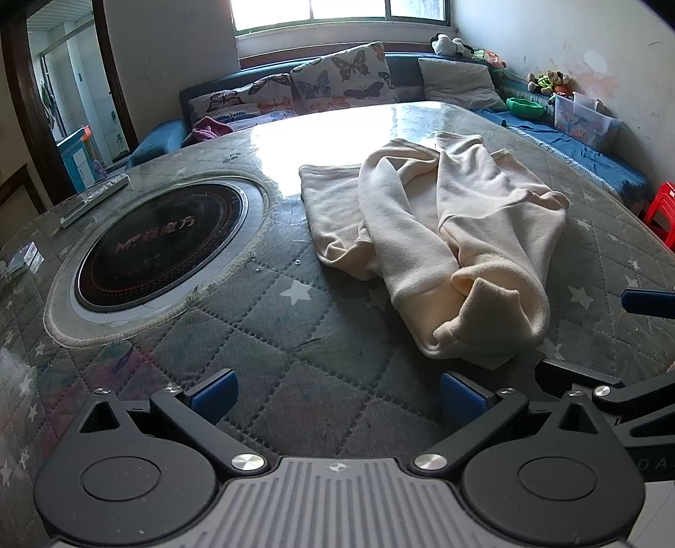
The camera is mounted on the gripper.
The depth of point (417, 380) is 15.0 cm.
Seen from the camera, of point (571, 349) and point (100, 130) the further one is point (100, 130).
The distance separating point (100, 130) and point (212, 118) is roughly 282.3 cm.
